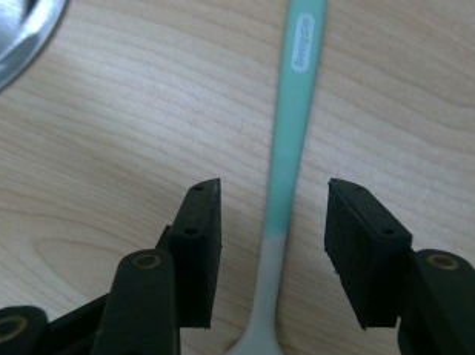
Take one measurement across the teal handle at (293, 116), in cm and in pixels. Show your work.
Physical size ≈ 1.2 cm
Opposite edges: (276, 114), (307, 119)
Apparent size = √((307 - 276)² + (119 - 114)²) = 31 px
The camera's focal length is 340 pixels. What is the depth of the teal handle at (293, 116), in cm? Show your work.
Depth = focal length · physical size / apparent size = 340 · 1.2 / 31 = 13.2 cm
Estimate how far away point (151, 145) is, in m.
0.138
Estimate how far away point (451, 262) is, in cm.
6.7
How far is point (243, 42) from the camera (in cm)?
14.0
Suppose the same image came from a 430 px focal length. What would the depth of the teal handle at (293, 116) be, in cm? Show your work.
Depth = focal length · physical size / apparent size = 430 · 1.2 / 31 = 16.6 cm
